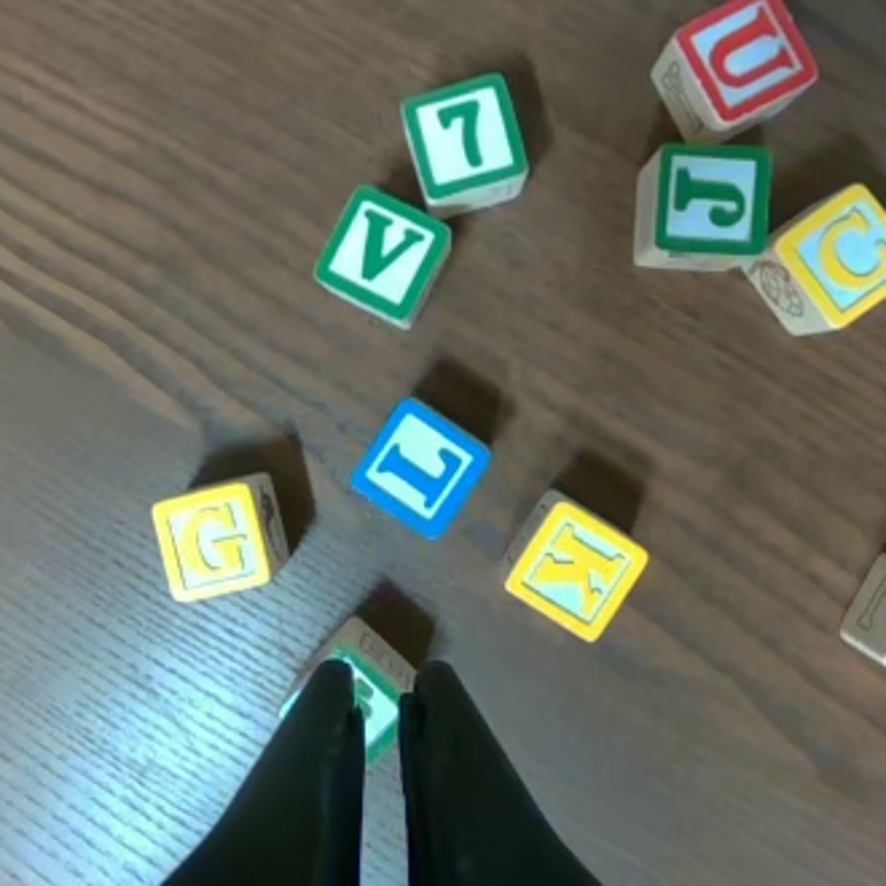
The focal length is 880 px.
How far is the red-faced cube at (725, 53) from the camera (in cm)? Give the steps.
Physical size ≈ 3.2 cm
Endpoints: (704, 14), (760, 118)
Apparent size = sqrt((760 - 704)^2 + (118 - 14)^2) = 118 px
Depth = focal length * physical size / apparent size = 880 * 3.2 / 118 = 23.9 cm
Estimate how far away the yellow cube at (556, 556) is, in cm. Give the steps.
Physical size ≈ 3.2 cm
Endpoints: (521, 534), (620, 598)
Apparent size = sqrt((620 - 521)^2 + (598 - 534)^2) = 118 px
Depth = focal length * physical size / apparent size = 880 * 3.2 / 118 = 23.9 cm
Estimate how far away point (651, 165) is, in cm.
25.0
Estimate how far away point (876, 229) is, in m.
0.236
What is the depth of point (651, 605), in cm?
27.2
